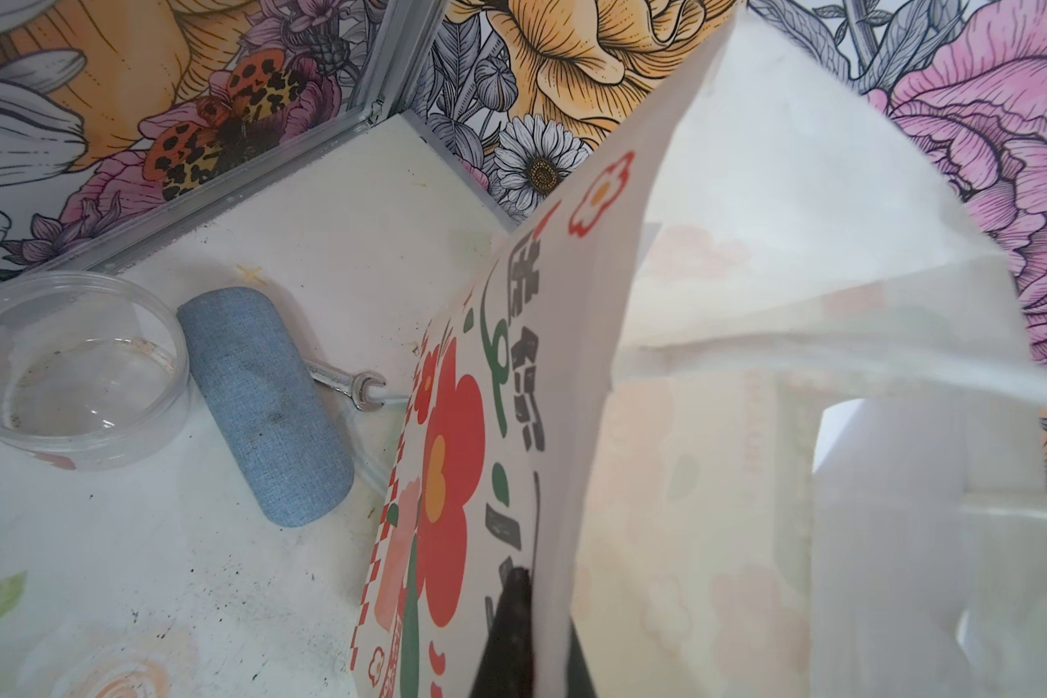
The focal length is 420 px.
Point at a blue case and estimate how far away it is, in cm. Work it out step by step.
Pixel: (246, 363)
Endpoints: (208, 292), (323, 515)
Span in the image = √((323 − 208)² + (515 − 292)²) = 251 px
Physical span ≈ 15.8 cm
Depth = focal length × physical span ÷ span in the image = 420 × 15.8 ÷ 251 = 26.4 cm
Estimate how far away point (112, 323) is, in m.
0.251
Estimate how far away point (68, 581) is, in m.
0.229
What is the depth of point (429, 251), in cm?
43.7
